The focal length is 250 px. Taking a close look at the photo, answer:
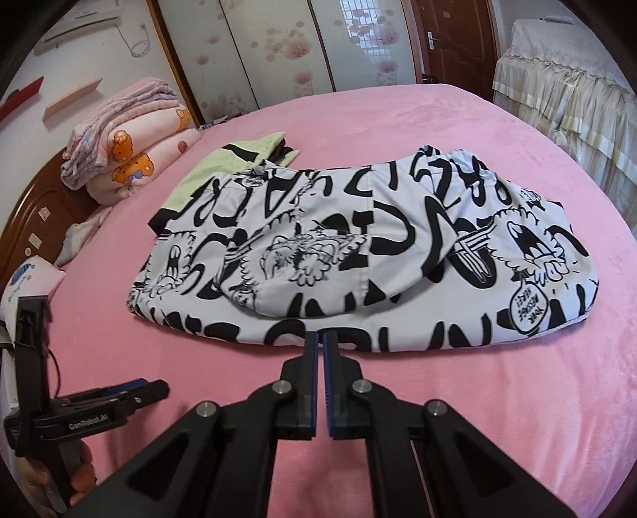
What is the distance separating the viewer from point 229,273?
257 millimetres

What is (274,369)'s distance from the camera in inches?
7.82

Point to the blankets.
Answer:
(127,152)

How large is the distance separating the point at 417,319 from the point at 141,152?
4.185ft

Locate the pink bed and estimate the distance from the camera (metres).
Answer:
[477, 418], 0.128 metres

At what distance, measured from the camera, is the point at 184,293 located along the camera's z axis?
267mm

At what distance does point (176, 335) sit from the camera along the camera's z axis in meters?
0.249

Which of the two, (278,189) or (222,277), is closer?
(222,277)

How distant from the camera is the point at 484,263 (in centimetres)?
20.1

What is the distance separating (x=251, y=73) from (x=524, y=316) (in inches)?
92.12

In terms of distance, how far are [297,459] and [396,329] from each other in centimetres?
12.9

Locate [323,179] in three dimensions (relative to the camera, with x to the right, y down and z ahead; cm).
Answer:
(0.3, -12.7, 30.6)

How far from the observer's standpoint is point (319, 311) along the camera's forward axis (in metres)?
0.193

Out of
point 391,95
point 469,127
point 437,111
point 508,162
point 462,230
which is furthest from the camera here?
point 391,95

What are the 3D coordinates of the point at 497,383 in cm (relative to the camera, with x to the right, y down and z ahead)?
(14.0, 8.6, 13.9)

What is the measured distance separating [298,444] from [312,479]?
32 mm

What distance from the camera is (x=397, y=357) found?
18.0 cm

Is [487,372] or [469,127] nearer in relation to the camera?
[487,372]

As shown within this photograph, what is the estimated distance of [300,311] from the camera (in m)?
0.197
